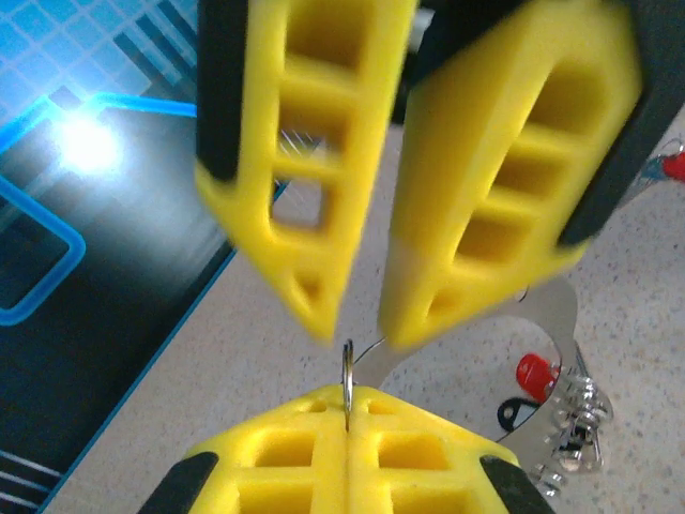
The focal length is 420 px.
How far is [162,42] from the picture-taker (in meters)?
0.578

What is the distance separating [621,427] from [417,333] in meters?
0.198

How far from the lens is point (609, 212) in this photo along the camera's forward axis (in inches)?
2.49

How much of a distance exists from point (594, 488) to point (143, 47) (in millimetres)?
666

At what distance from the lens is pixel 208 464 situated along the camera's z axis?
6.1 cm

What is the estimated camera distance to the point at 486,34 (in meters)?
0.063

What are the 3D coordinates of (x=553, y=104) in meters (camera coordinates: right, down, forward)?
(0.032, -0.023, 0.062)

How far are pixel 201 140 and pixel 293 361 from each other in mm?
350

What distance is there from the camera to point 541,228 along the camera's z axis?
64mm

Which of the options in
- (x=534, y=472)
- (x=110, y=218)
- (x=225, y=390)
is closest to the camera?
(x=534, y=472)

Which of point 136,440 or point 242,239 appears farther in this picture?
point 136,440

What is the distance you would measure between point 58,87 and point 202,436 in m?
0.443

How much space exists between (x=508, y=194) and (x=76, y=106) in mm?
599

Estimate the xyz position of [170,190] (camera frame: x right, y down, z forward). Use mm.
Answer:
(-245, -95, 593)

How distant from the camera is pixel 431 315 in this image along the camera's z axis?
0.074 metres

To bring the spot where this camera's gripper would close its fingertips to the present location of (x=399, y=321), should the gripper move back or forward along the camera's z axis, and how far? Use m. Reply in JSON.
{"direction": "back", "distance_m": 0.017}

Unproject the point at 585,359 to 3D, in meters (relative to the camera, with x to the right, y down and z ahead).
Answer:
(0.141, 0.060, 0.240)

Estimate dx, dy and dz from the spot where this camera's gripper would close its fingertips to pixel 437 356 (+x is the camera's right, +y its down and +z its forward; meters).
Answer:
(0.067, 0.037, 0.207)

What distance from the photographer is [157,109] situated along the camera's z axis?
57.8 centimetres

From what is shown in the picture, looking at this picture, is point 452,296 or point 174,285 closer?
point 452,296

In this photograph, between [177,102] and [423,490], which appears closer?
[423,490]

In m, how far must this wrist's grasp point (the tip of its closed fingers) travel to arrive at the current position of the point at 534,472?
0.173

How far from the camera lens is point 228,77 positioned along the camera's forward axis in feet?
0.164

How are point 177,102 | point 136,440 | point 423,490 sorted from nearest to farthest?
point 423,490
point 136,440
point 177,102

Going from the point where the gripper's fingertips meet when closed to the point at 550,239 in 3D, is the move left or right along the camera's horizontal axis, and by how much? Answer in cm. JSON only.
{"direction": "right", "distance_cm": 3.2}

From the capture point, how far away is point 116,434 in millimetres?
478
